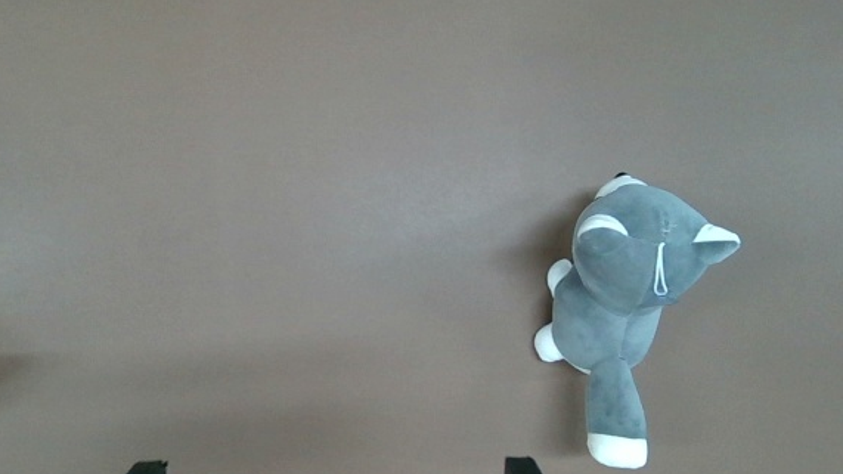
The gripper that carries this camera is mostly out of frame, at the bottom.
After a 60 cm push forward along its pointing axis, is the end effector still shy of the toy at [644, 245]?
No

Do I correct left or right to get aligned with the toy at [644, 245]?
right

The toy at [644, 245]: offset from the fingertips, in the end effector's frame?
Right 24.3 cm, then up 3.4 cm, then forward 32.3 cm

